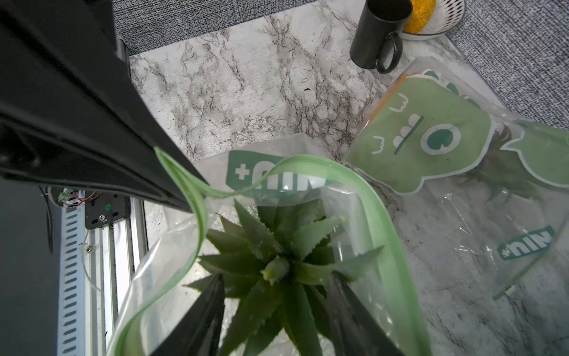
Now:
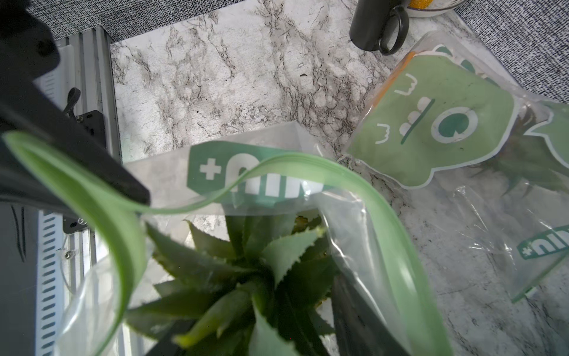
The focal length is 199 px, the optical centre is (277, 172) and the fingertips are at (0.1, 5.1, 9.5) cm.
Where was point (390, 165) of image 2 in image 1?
[385, 173]
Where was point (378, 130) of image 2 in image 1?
[374, 141]
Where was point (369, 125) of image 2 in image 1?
[366, 137]
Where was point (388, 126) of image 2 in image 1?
[383, 138]
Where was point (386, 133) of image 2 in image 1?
[381, 145]
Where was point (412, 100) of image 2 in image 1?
[403, 116]
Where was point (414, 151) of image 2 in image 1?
[406, 161]
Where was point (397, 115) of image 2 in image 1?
[391, 129]
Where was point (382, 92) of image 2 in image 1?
[378, 109]
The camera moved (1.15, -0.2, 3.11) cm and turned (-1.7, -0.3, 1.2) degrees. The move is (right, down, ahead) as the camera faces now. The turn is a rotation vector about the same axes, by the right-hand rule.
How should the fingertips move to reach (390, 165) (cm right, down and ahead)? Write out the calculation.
In image 1: (385, 173)
Lens distortion: small
Without the rotation = (385, 173) rotated by (1.7, 0.3, -1.2) degrees = (386, 165)
Parallax in x = 386 - 390 = -4 px, too small to triangulate
Depth: about 27.2 cm
Right of the camera = (x - centre x) * depth / focal length = (390 - 277) * 27.2 / 199 = 15.4 cm
Down from the camera = (y - centre y) * depth / focal length = (165 - 172) * 27.2 / 199 = -1.0 cm
Offset = (right, down, depth) - fingertips = (15.4, -1.0, 27.2) - (0.1, 5.1, 9.5) = (15.3, -6.1, 17.7) cm
Between the fingers? no
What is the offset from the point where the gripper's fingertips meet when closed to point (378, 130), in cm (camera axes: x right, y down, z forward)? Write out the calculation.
In image 1: (374, 141)
Lens distortion: small
Without the rotation = (374, 141) rotated by (1.7, 0.3, -1.2) degrees = (375, 133)
Parallax in x = 375 - 378 = -3 px, too small to triangulate
Depth: about 26.3 cm
Right of the camera: about 13.4 cm
Down from the camera: about -5.3 cm
Offset = (right, down, depth) - fingertips = (13.4, -5.3, 26.3) - (0.1, 5.1, 9.5) = (13.3, -10.4, 16.8) cm
Between the fingers? no
